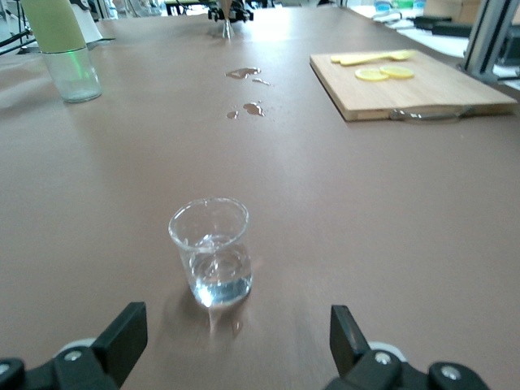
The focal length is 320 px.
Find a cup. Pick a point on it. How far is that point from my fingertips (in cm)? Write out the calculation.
Where the fingertips would meet: pixel (241, 310), depth ≈ 16.4 cm
Cup: pixel (208, 227), depth ≈ 26.8 cm
Forward = object depth - fingertip depth = 26.8 - 16.4 = 10.4 cm
Right of the fingertips ≈ -3.5 cm
Down from the fingertips ≈ -3.3 cm
Distance = sqrt(forward^2 + right^2 + down^2) = sqrt(10.4^2 + (-3.5)^2 + (-3.3)^2) = 11.5 cm
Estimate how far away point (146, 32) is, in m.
1.157
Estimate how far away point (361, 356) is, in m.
0.112
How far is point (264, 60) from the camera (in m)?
0.734
